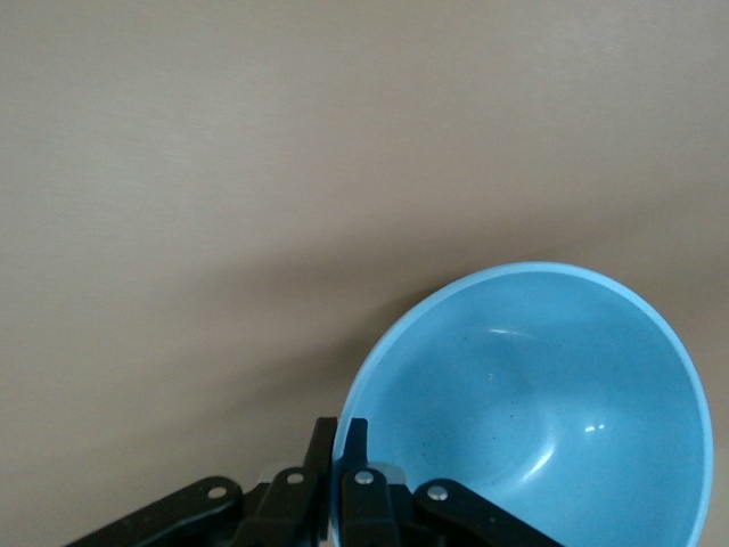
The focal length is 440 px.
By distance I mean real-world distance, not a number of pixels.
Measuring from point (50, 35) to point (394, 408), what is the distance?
0.218 m

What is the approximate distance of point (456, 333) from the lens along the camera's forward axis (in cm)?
16.5

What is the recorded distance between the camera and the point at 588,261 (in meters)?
0.235

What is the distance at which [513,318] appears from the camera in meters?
0.163

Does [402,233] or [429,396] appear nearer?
[429,396]

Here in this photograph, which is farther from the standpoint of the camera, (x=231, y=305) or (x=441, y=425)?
(x=231, y=305)

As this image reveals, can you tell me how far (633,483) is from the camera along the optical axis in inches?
6.10

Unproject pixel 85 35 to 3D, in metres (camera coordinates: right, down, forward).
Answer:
(-0.126, -0.108, 0.196)

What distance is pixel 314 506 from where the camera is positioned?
0.373 feet

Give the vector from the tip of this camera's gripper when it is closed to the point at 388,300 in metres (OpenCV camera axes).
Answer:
(0.021, -0.051, 0.064)

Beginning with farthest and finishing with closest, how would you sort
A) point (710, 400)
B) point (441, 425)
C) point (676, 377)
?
point (710, 400)
point (441, 425)
point (676, 377)

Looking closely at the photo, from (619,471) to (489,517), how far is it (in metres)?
0.088

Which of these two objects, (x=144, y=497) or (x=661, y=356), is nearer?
(x=661, y=356)

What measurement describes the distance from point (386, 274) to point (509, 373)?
0.081 meters

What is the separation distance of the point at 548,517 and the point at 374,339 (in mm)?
110

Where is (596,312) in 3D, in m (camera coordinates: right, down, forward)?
(0.077, 0.012, 0.148)

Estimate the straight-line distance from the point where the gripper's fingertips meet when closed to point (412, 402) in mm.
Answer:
31

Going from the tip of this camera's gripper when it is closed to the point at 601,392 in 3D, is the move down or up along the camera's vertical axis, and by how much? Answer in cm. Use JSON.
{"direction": "up", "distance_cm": 2.0}

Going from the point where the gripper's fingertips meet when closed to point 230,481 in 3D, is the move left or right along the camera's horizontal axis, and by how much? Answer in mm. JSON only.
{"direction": "left", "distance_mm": 26}

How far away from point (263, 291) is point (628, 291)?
0.156m

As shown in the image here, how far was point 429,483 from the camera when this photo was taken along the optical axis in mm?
112

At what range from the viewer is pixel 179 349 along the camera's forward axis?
0.716ft

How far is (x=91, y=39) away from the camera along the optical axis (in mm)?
196

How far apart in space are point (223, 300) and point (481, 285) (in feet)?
0.426

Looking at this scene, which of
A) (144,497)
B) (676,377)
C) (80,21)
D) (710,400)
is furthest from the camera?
(710,400)

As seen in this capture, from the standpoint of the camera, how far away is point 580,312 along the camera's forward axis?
0.151 metres

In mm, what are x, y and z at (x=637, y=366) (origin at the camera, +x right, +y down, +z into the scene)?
(92, 30, 150)
